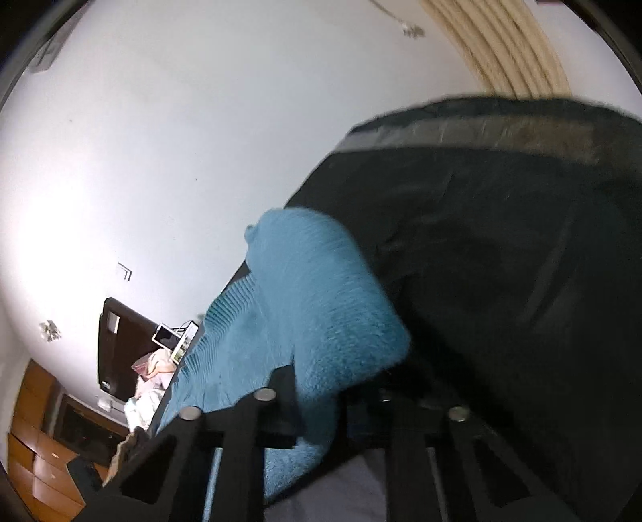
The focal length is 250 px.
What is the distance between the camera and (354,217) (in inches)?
9.04

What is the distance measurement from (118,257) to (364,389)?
49.39 inches

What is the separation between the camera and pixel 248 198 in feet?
2.636

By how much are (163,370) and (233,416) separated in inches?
52.17

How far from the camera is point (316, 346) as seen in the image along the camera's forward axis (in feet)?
0.279

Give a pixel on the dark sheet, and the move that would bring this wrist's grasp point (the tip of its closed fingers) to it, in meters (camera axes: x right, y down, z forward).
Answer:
(521, 257), offset (0.094, -0.048, -0.038)

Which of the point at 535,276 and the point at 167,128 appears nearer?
the point at 535,276

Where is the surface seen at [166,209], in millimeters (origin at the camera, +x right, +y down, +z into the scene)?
(-602, -271, 773)

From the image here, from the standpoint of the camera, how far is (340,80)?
0.576 m

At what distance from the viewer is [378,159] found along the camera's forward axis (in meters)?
0.257

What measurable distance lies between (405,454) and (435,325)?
0.247 ft

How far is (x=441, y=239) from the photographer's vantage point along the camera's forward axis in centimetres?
13.7

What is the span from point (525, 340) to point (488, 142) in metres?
0.151

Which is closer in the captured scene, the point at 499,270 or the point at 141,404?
the point at 499,270

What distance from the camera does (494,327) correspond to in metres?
0.089

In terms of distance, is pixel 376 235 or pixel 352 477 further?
pixel 376 235

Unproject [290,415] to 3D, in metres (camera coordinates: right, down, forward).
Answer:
(-0.012, 0.046, 0.075)

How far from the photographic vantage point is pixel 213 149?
0.670 meters
